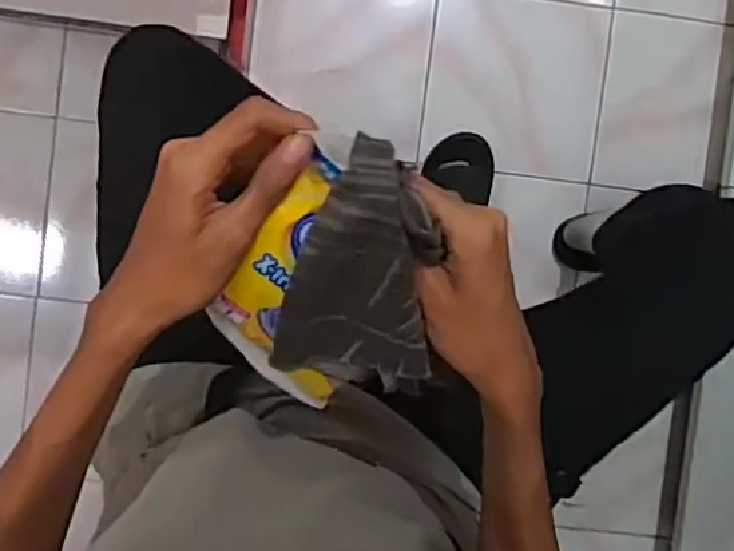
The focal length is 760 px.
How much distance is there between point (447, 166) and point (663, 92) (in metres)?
0.39

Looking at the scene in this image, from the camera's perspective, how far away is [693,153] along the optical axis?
1.25 metres

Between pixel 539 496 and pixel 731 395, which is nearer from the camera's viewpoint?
pixel 539 496

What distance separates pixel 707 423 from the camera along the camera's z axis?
47.07 inches

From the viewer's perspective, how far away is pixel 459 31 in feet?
4.05

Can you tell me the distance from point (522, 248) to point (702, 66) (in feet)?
1.40

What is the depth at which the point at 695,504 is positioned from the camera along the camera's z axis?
1212mm

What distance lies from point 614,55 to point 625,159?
17.3cm

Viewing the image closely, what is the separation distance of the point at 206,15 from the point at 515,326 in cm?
82.1

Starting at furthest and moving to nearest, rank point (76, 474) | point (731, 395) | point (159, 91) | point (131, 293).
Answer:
point (731, 395) > point (159, 91) > point (76, 474) > point (131, 293)

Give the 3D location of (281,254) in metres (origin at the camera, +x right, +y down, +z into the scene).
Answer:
(-0.050, -0.012, 0.445)

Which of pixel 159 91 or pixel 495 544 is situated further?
pixel 159 91

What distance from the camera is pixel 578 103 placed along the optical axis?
1.29m

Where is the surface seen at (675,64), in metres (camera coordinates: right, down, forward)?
(0.510, -0.347, 1.246)

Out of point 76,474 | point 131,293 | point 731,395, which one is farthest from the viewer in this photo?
point 731,395

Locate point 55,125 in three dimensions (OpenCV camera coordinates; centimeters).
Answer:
(-50.2, -24.2, 121.7)

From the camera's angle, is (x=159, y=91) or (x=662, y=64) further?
(x=662, y=64)

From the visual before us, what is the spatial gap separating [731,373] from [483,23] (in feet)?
2.22

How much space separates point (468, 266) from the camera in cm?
43.9

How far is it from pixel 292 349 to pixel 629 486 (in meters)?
1.13

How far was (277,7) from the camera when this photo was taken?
1208 millimetres

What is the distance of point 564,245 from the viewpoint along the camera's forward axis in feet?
3.98

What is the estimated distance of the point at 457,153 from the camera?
1.19m
